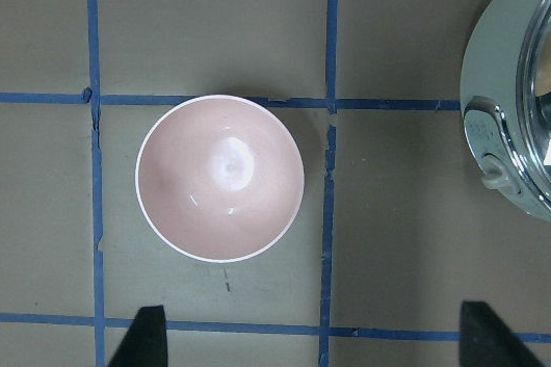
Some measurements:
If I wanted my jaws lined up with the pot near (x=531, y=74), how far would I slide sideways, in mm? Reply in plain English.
Laterally, the pot near (x=531, y=74) lies away from the gripper tips by 174 millimeters right.

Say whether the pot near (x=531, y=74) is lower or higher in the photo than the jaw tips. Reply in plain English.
The pot near (x=531, y=74) is higher in the photo.

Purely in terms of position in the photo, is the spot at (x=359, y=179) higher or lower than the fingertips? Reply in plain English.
The spot at (x=359, y=179) is higher in the photo.

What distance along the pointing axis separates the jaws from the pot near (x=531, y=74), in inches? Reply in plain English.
Looking down the gripper's axis, the fingertips are behind the pot near (x=531, y=74) by 7.7 inches.

